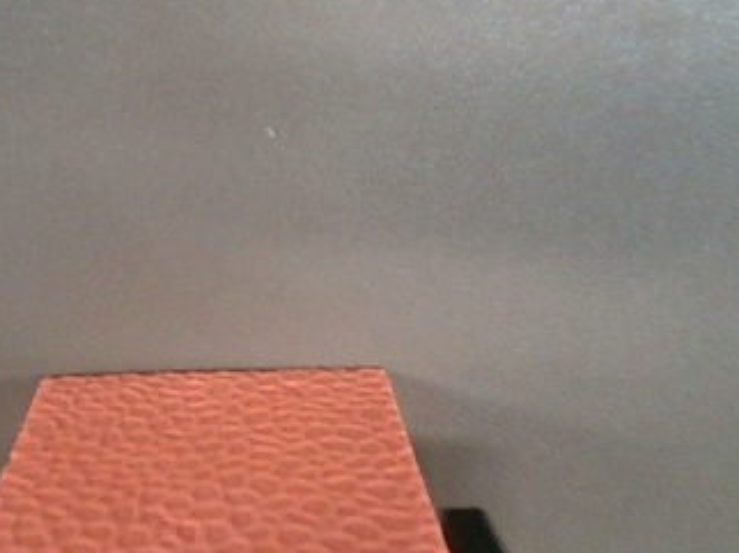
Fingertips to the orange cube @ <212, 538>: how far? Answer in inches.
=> around 2.2 inches
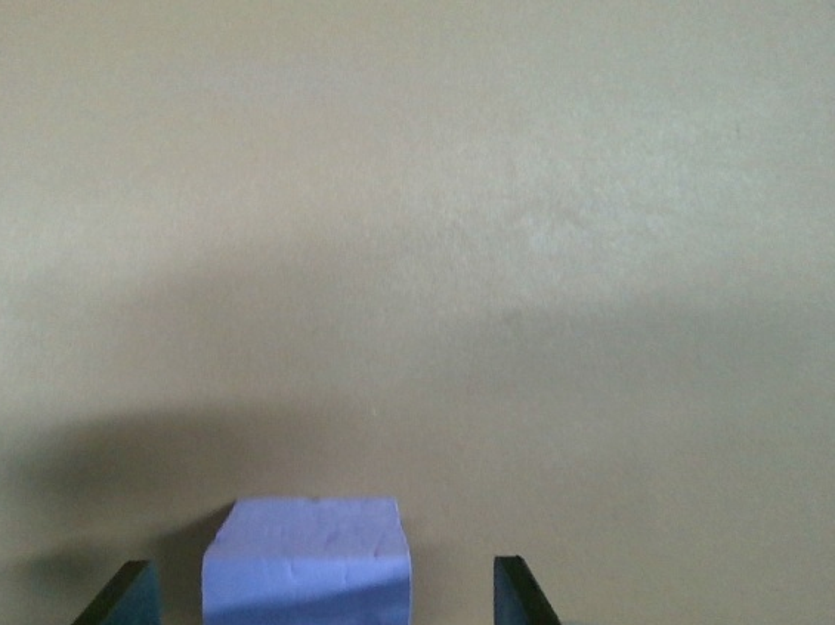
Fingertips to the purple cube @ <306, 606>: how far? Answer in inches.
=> around 0.5 inches
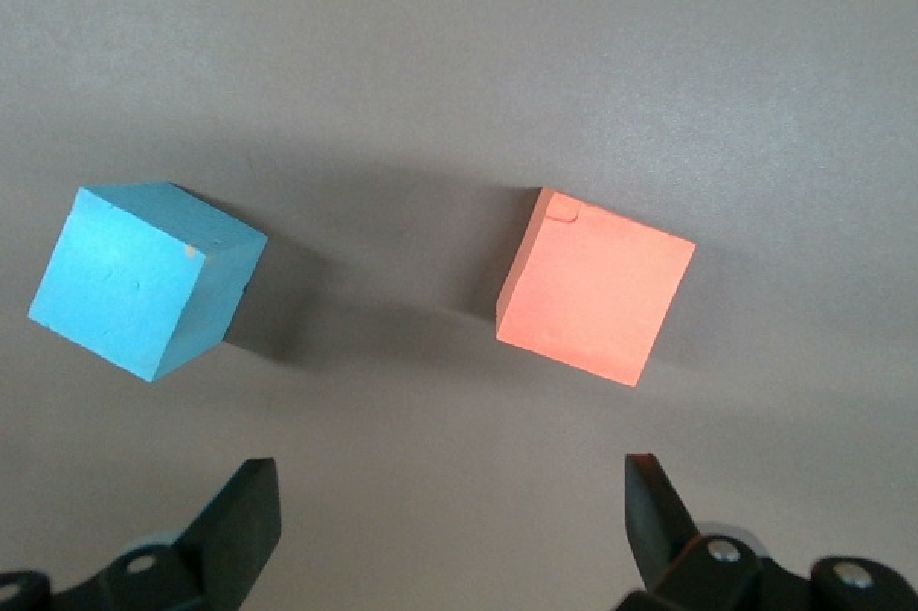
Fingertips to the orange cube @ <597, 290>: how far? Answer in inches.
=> around 3.6 inches
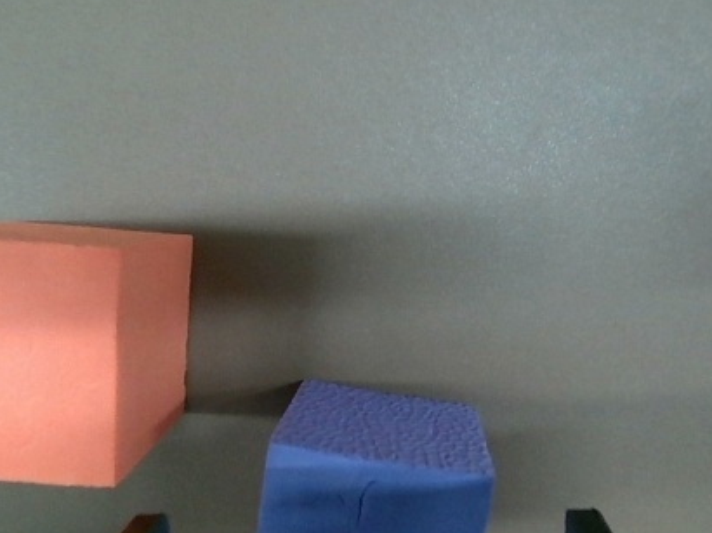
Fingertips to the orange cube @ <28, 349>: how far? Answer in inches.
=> around 3.7 inches
